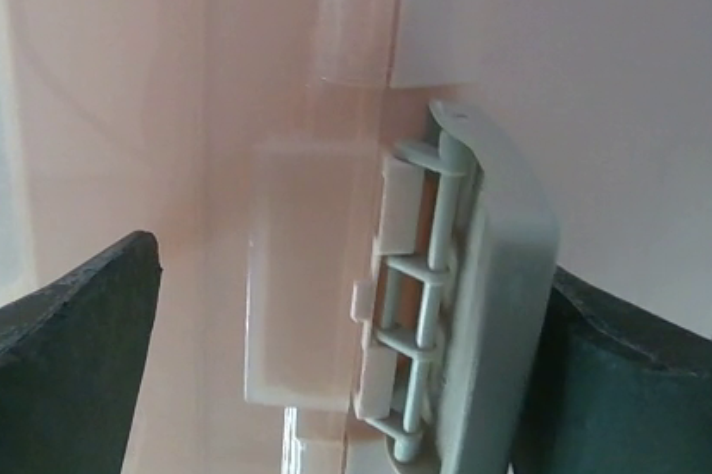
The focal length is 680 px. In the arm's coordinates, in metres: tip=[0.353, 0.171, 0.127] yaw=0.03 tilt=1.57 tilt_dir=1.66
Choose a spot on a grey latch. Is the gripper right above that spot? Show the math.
Grey latch: at (474, 302)
Spot straight below the gripper: (316, 239)
Offset right in the picture ≈ 0.038 m
Offset up in the picture ≈ -0.032 m
Picture right, in the arm's axes = (cos(yaw), sin(yaw)) = (cos(0.03), sin(0.03)) = (1.000, 0.030)
Picture up, in the arm's axes = (-sin(yaw), cos(yaw)) = (-0.030, 1.000)
Move = offset right · picture right + offset up · picture up = 0.038 · (1.000, 0.030) + (-0.032) · (-0.030, 1.000) = (0.039, -0.031) m
Goal = tip + move = (0.353, 0.171) + (0.039, -0.031) = (0.392, 0.140) m
Length of the move = √(0.039² + (-0.031)²) = 0.050 m
Lined up (within 0.02 m)? 0.050 ≥ 0.02, so no
